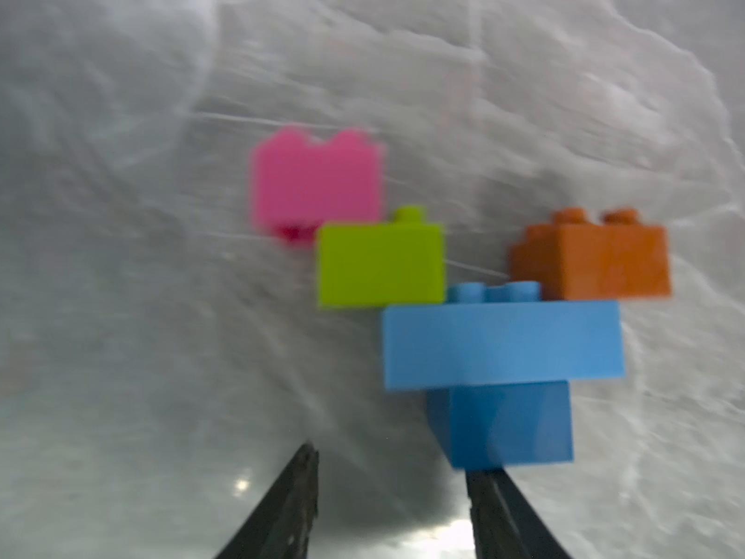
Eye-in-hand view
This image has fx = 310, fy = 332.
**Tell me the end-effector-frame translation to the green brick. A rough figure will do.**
Left 0in, up 2in, forward 0in.

